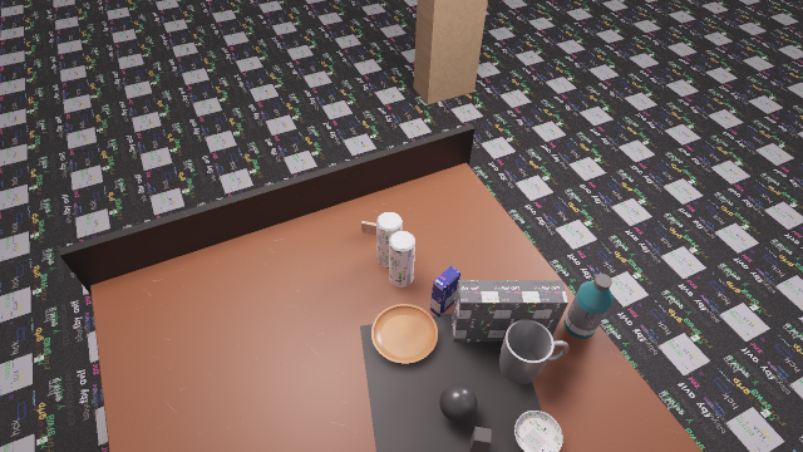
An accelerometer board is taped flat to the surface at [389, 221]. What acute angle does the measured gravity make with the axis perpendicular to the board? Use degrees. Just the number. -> 1
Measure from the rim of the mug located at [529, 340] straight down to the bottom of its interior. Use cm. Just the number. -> 9
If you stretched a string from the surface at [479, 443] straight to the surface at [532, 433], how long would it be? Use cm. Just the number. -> 12
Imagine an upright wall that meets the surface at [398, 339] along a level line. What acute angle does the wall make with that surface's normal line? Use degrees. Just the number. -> 0
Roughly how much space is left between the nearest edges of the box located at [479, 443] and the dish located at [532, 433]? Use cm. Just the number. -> 5
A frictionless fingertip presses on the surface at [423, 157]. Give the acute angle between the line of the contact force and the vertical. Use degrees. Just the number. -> 90
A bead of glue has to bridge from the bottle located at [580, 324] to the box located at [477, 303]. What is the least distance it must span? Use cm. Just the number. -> 4
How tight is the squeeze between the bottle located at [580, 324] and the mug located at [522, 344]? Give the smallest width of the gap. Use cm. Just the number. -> 7
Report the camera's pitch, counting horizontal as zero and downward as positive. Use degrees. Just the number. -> 49
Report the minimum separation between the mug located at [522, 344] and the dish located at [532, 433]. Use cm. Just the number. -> 5
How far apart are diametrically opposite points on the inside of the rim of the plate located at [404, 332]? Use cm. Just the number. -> 12
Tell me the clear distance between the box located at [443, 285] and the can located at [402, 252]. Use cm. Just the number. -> 7
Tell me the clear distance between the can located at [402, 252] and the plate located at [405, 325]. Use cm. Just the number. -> 5
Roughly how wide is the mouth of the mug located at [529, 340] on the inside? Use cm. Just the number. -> 8
